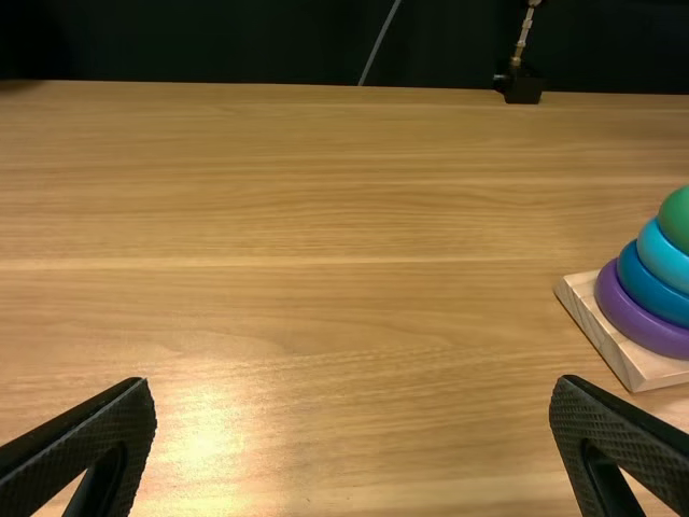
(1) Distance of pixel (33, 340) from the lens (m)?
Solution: 0.249 m
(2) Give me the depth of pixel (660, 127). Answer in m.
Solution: 0.527 m
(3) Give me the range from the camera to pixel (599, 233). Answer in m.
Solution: 0.355 m
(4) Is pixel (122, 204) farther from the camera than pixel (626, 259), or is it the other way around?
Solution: pixel (122, 204)
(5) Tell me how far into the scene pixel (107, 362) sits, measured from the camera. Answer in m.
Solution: 0.240 m
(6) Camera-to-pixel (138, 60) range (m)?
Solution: 0.539 m
